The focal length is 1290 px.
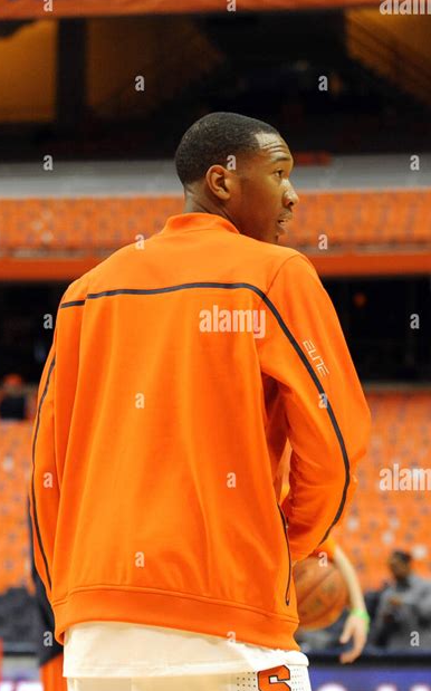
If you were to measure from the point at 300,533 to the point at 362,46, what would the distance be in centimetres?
1490

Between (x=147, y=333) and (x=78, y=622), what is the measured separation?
423 millimetres

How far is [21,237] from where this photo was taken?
1409 centimetres

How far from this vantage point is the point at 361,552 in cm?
1003

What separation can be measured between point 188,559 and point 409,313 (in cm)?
1269

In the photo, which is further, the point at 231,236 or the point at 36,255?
the point at 36,255

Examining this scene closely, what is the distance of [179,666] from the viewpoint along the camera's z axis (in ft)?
5.82

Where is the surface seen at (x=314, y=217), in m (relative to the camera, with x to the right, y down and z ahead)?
(1.06, -1.38, 13.91)

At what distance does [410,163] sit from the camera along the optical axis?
14208 millimetres

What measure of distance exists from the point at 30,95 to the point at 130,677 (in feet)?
52.4

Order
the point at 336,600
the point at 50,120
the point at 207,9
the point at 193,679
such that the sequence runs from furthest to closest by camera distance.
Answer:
1. the point at 50,120
2. the point at 207,9
3. the point at 336,600
4. the point at 193,679

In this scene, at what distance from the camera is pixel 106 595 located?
1809mm

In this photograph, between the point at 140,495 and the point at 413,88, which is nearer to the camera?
the point at 140,495

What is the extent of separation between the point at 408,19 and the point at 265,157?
50.9 feet

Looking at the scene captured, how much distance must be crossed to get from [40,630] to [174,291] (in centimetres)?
177

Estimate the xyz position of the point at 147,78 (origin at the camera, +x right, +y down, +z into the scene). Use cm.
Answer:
(-86, -340, 1651)

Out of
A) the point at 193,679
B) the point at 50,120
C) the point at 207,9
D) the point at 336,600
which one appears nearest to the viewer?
the point at 193,679

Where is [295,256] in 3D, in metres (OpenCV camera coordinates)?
(0.11, -0.13, 1.86)

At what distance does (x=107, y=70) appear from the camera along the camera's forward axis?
55.8ft

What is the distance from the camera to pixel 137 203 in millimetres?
14237

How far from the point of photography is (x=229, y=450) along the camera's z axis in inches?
70.7

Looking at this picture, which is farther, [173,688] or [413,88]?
[413,88]

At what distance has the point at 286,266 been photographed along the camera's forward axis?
1847 mm
